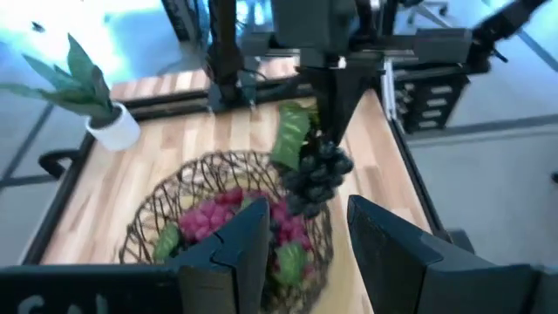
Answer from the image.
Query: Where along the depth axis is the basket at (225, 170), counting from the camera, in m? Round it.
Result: 0.52
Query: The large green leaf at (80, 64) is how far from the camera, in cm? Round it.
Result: 57
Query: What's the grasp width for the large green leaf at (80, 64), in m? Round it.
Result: 0.04
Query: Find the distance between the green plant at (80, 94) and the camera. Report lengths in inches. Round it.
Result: 22
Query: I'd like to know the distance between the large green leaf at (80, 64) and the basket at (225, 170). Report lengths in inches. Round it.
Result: 15
